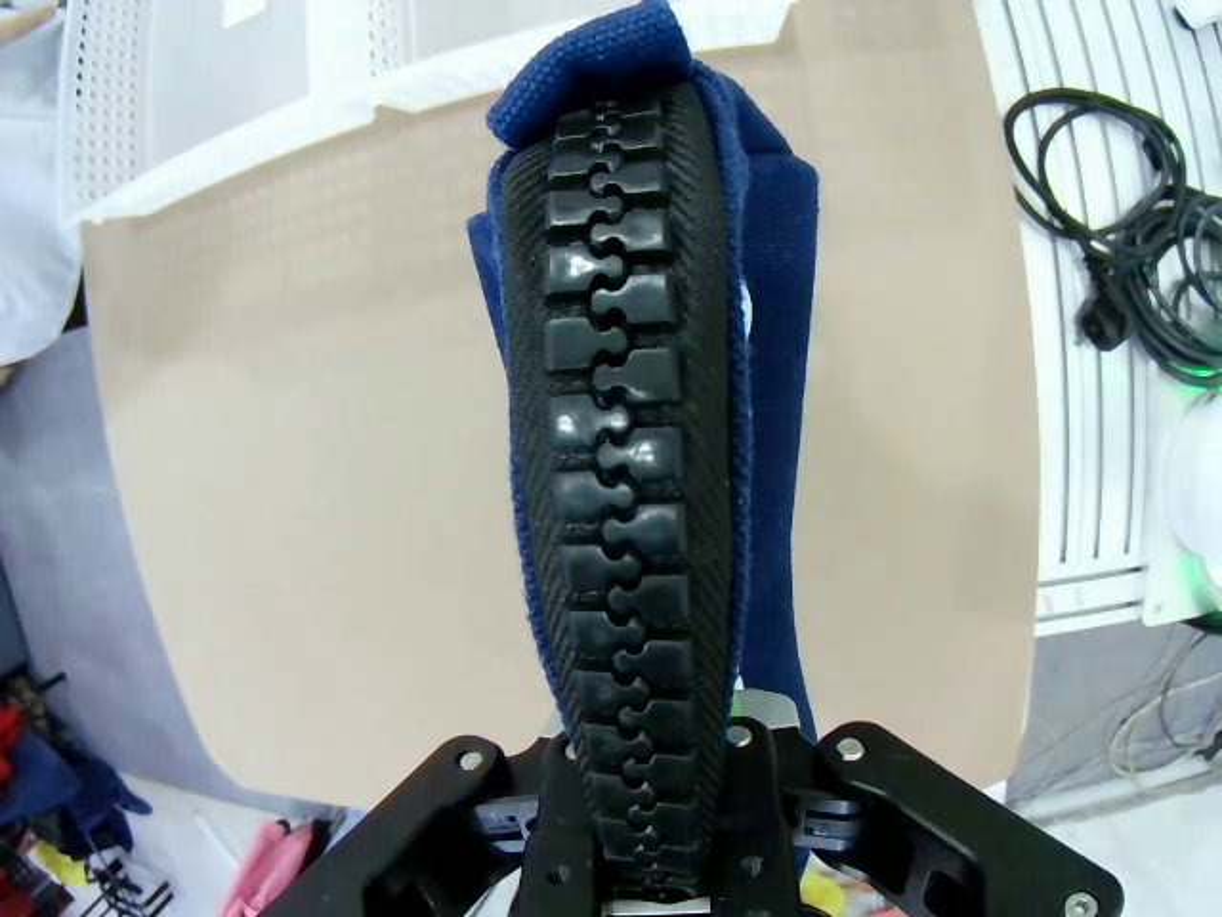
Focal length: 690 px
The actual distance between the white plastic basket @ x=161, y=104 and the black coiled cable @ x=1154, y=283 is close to 69.4 cm.
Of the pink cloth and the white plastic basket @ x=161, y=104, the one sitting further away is the pink cloth.
